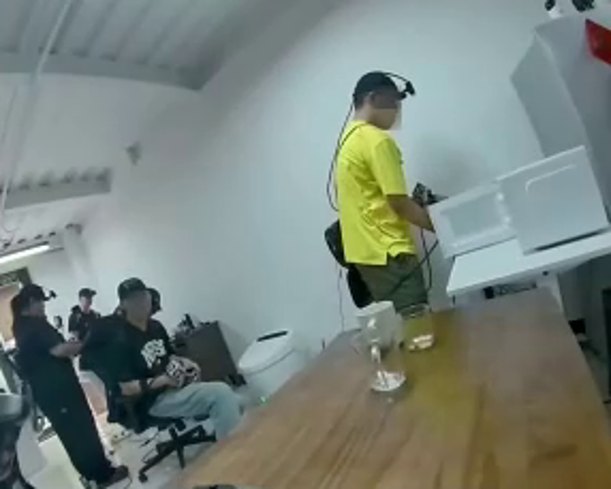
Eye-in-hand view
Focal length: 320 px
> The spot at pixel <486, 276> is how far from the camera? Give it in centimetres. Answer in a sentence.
The spot at pixel <486, 276> appears at a camera distance of 97.7 cm.
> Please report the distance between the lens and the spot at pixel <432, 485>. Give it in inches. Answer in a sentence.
In camera coordinates, the spot at pixel <432, 485> has a depth of 11.1 in.
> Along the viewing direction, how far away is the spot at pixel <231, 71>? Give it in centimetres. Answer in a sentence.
The distance from the camera to the spot at pixel <231, 71> is 254.3 cm.
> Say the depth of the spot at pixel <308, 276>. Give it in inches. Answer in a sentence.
The spot at pixel <308, 276> has a depth from the camera of 100.1 in.
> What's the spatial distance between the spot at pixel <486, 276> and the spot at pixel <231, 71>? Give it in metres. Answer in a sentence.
The distance from the spot at pixel <486, 276> to the spot at pixel <231, 71> is 2.417 m.
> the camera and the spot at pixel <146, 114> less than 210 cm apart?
No.
